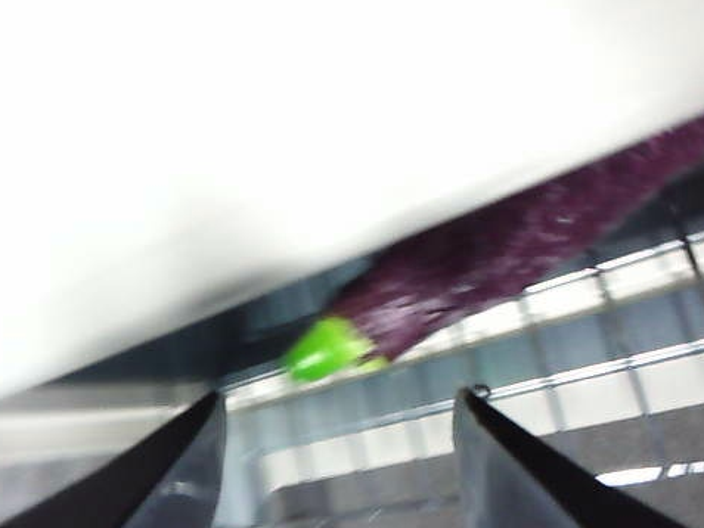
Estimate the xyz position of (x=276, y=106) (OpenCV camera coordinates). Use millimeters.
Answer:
(-9, -19, 81)

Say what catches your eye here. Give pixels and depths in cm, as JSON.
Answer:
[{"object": "eggplant", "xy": [526, 244], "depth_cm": 16.9}]

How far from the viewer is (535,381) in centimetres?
26.1

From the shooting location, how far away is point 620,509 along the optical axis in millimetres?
87

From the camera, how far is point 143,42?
75 mm

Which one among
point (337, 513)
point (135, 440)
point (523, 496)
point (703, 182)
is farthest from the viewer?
point (337, 513)

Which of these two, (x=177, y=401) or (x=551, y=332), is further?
(x=177, y=401)

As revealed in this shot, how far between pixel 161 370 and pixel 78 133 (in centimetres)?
20.6

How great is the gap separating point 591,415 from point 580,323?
4.4cm

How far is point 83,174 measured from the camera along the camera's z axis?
9.5 cm

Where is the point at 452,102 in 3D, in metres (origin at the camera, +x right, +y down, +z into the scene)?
(0.011, -0.018, 0.074)

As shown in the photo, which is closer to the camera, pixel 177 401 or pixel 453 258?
pixel 453 258

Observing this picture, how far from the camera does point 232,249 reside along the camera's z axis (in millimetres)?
93

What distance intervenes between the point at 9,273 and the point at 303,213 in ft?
0.206

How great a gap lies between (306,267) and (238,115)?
0.023m

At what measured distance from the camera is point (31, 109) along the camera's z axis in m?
0.083

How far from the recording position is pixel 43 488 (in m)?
0.454

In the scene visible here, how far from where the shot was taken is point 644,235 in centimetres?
21.2
